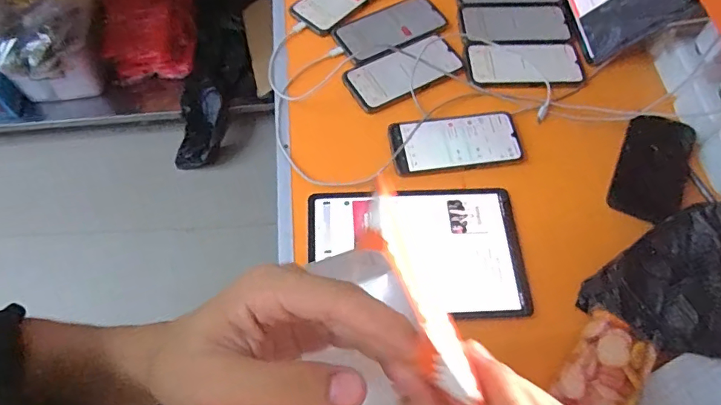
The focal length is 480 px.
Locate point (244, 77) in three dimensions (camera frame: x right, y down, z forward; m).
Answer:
(-0.400, -0.432, 1.664)

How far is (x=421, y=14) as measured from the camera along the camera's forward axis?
73.4 cm

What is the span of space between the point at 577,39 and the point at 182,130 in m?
1.265

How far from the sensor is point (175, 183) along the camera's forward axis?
1.593 metres

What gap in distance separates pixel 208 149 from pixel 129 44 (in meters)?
0.396

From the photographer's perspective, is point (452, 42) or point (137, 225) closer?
point (452, 42)

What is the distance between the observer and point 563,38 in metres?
0.727

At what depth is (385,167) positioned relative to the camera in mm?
621

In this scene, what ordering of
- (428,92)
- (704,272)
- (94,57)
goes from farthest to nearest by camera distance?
(94,57), (428,92), (704,272)

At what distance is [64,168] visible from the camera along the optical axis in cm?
160.7

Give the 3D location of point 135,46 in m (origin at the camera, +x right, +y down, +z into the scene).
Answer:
(-0.706, -0.490, 1.508)

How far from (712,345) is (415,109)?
43.0cm

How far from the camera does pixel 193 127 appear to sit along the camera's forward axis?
62.45 inches

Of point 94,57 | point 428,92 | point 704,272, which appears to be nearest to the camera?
point 704,272

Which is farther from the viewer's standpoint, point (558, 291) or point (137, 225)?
point (137, 225)

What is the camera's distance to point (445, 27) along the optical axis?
72.4 cm

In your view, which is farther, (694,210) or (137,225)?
(137,225)

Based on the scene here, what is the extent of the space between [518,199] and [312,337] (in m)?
0.437

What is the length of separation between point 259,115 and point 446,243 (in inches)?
45.66

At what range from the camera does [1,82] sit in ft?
4.505

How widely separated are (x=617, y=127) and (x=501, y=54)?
19.3 centimetres

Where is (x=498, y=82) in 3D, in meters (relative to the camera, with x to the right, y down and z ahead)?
(0.197, -0.172, 0.690)

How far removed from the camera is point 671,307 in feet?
1.668
